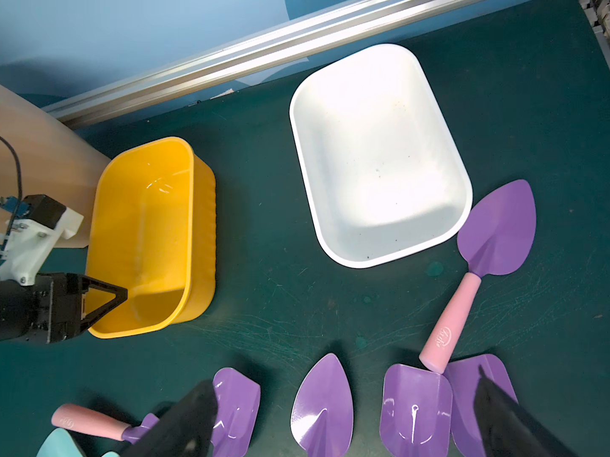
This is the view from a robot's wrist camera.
How should I move, left or right, to get my gripper in line with the purple plastic shovel at pixel column 497, row 233? Return JSON.
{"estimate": "right"}
The purple plastic shovel at pixel column 497, row 233 — how far ahead of the fingertips along the approach axis, in centimeters? Return JSON.
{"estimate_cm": 22.6}
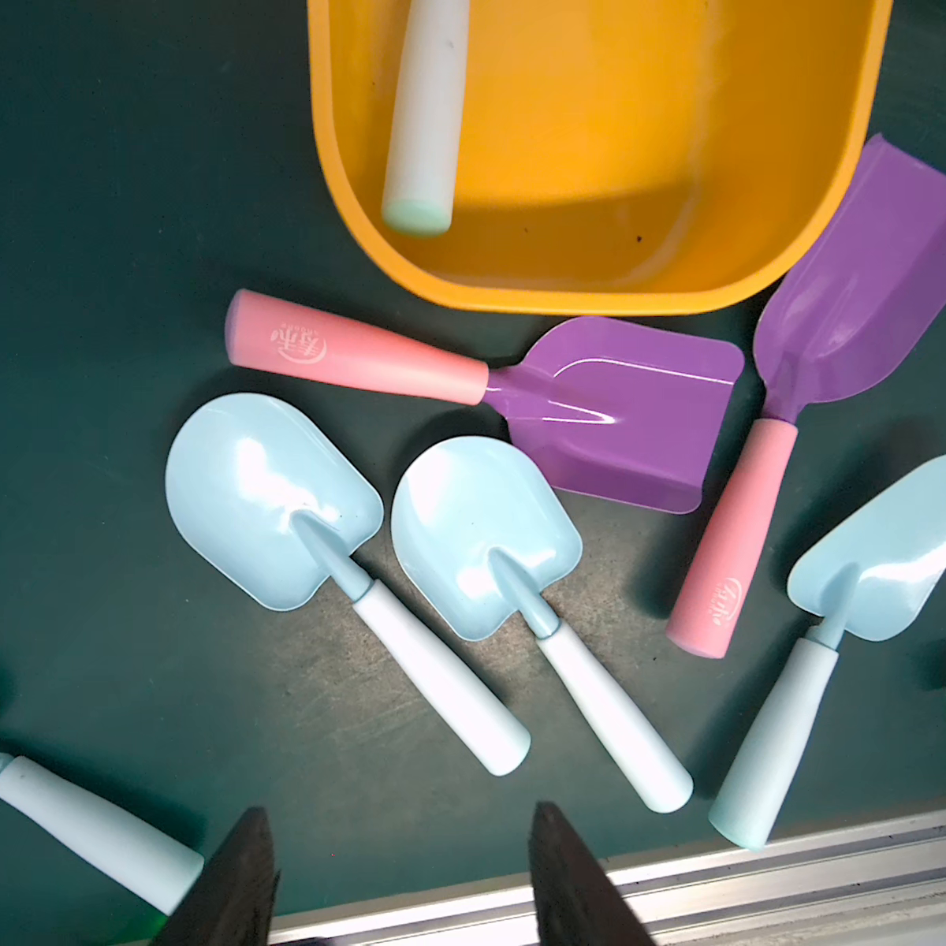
How should I move, left or right, to get my gripper in line with the yellow plastic tub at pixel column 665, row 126? Return JSON.
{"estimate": "right"}
The yellow plastic tub — how far ahead of the fingertips along the approach axis, in centimeters? Return JSON.
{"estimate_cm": 18.8}
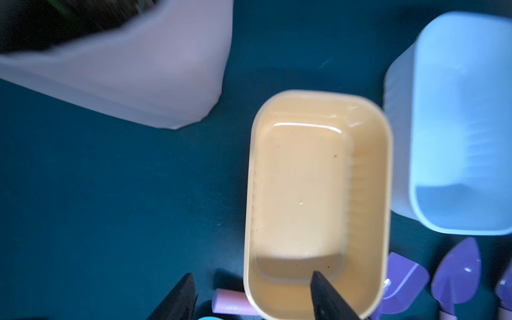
How should I move, left or right, to get my gripper in line with the pointed blue shovel at pixel column 456, row 281? Return JSON.
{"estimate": "right"}
The pointed blue shovel at pixel column 456, row 281 — how far ahead of the fingertips along the approach axis, in centimeters? Return JSON.
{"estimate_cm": 10.8}
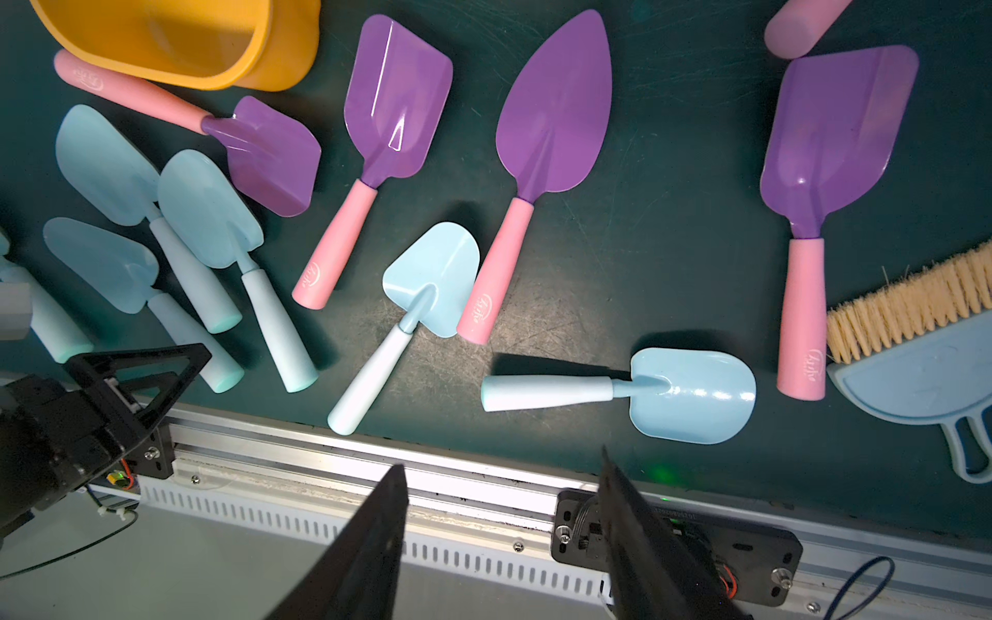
How should I move, left or right, to get my gripper in line with the purple shovel at pixel column 845, row 93? Return JSON.
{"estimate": "right"}
The purple shovel at pixel column 845, row 93 — how far ahead of the fingertips along the approach axis, in centimeters? Return JSON.
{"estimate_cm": 17.2}
